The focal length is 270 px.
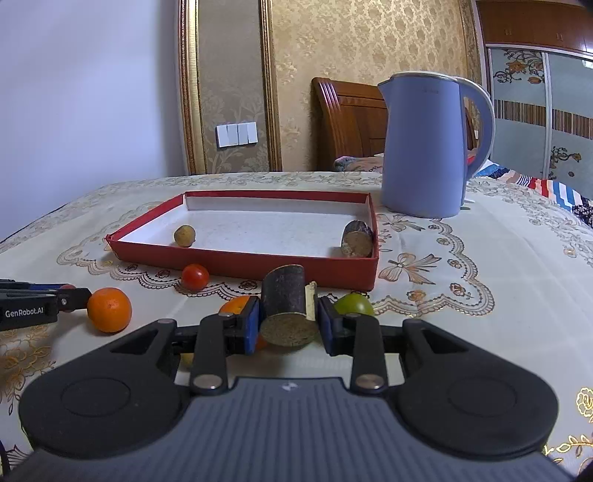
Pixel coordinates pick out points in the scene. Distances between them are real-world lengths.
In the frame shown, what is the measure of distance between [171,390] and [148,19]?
1.31m

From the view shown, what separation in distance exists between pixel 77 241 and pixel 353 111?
132.8 cm

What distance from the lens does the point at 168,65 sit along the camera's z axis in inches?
35.76

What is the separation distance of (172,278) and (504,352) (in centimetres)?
32.6

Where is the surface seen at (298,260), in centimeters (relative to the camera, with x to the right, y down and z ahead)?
(0.9, 2.2, 24.4)

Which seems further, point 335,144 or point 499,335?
point 335,144

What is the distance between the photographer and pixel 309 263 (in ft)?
0.80

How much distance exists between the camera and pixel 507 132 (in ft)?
8.08

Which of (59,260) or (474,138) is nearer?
(59,260)

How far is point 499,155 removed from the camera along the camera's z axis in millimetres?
2690

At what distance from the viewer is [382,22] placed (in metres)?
1.32

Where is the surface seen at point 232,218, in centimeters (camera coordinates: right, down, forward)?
(-8.8, -2.6, 42.9)

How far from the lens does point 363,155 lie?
53.51 inches

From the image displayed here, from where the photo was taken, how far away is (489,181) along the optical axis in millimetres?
610

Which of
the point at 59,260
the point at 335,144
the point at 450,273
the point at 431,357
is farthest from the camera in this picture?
the point at 335,144

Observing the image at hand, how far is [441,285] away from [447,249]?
0.269 ft

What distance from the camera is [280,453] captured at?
0.121 feet
